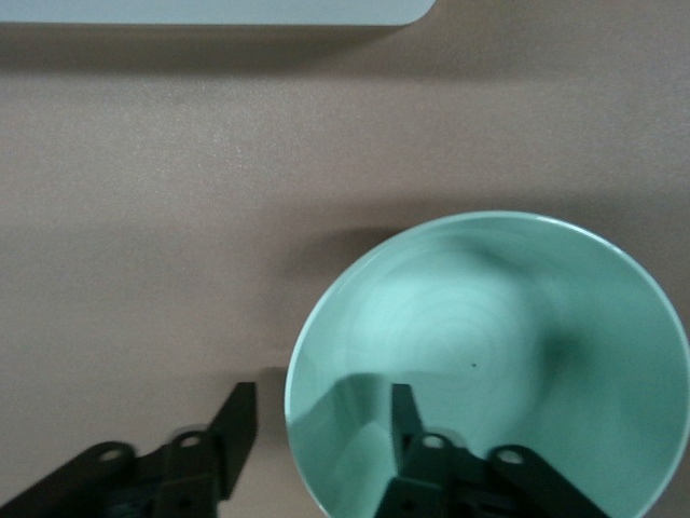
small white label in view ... No.
